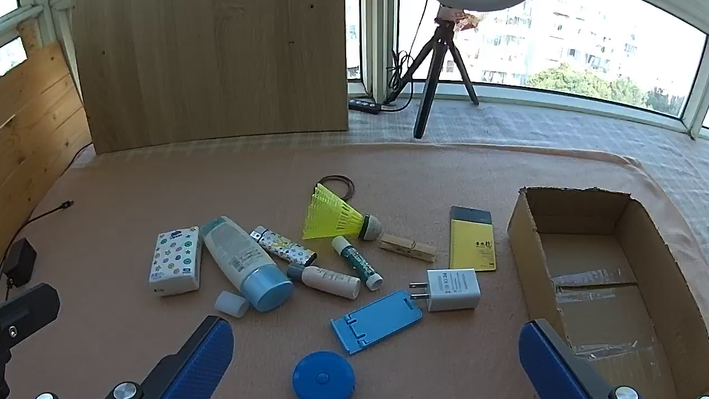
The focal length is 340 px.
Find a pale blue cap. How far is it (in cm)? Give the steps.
Location: (267, 287)
Opposite edges: (250, 303), (282, 272)
Apparent size = sqrt((282 - 250)^2 + (303 - 272)^2) = 45 px
Actual size ≈ 4.1 cm
Depth = focal length * actual size / apparent size = 340 * 4.1 / 45 = 31.0 cm
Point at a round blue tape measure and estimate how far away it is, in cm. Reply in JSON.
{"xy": [322, 374], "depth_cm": 24.9}
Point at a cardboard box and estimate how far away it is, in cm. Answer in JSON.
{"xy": [597, 270], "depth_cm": 32.5}
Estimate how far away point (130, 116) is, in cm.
50.4
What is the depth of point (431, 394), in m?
0.248
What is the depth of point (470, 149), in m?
0.501
